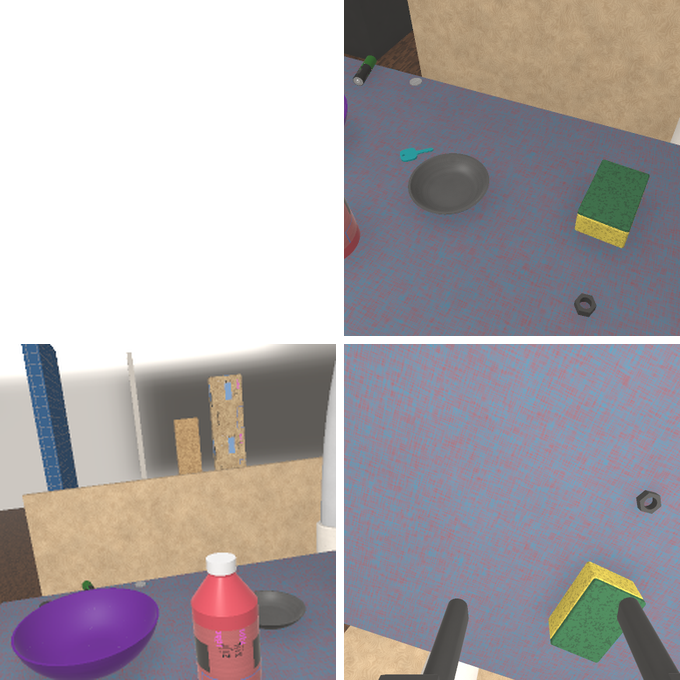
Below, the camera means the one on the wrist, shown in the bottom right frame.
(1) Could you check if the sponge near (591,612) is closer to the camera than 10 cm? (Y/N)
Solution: N
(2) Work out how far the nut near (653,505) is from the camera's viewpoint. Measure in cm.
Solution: Approx. 26.9 cm
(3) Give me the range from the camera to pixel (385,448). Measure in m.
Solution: Approx. 0.269 m
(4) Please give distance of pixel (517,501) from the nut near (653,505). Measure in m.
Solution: Approx. 0.134 m
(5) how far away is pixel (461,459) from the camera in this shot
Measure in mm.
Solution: Approx. 268 mm
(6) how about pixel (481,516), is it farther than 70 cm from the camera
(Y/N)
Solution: N
